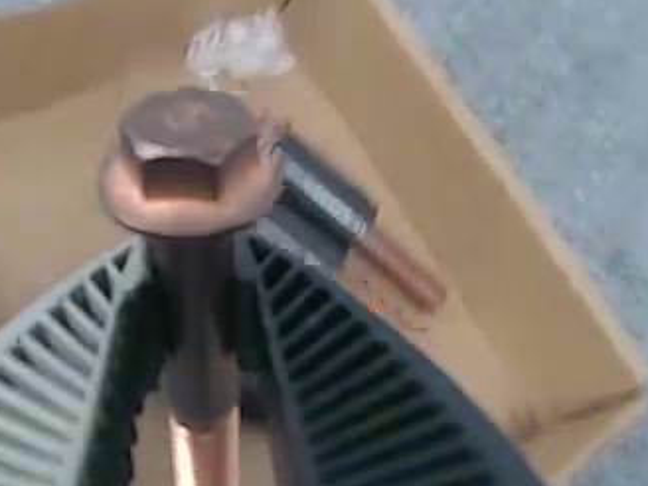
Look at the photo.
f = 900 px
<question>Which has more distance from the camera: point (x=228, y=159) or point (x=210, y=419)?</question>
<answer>point (x=210, y=419)</answer>
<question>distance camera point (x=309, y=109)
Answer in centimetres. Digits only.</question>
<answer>34</answer>
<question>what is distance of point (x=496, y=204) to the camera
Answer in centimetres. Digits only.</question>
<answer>31</answer>
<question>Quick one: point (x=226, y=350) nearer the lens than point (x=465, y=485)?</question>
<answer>No</answer>
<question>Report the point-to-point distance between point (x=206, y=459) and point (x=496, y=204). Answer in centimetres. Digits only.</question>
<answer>18</answer>
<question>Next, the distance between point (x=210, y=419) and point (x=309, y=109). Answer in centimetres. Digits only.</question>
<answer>21</answer>
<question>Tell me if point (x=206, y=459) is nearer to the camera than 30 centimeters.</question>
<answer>Yes</answer>
